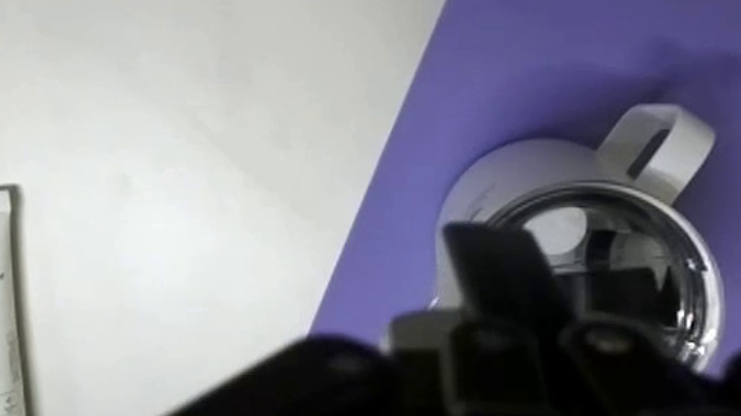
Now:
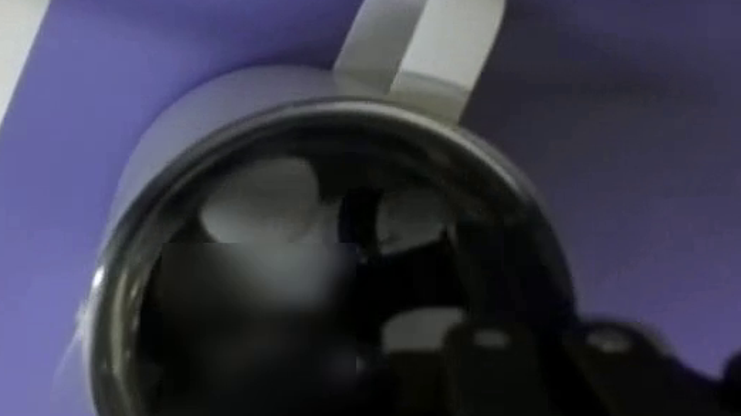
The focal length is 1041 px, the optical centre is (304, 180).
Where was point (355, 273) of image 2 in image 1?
[604, 276]
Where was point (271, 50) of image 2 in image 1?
[544, 128]
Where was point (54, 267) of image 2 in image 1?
[403, 265]
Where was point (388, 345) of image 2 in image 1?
moved
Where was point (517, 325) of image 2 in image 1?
on the gripper
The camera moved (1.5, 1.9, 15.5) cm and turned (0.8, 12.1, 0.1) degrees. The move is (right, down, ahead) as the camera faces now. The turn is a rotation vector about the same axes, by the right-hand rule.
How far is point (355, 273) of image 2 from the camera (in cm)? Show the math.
Match in image 1: (604, 276)
Lens distortion: small
Corrected for the turn = (604, 276) rotated by (-0.8, -12.1, -0.1) degrees = (377, 287)
Shift in x = 377 - 355 = 22 px
Pixels from centre = 377 - 304 = 73 px
Depth = (focal length × move right - pixels from centre × move ahead) / shift = (1041 × 1.5 - 73 × 15.5) / 22 = (1561.5 - 1131.5) / 22 = 430 / 22 = 19.5 cm
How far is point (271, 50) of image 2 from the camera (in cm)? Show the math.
Match in image 1: (544, 128)
Lens distortion: small
Corrected for the turn = (544, 128) rotated by (-0.8, -12.1, -0.1) degrees = (320, 144)
Shift in y = 144 - 50 = 94 px
Pixels from centre = 144 - 180 = -36 px
Depth = (focal length × move down - pixels from centre × move ahead) / shift = (1041 × 1.9 - (-36) × 15.5) / 94 = (1977.9 - (-558)) / 94 = 2535.9 / 94 = 27.0 cm
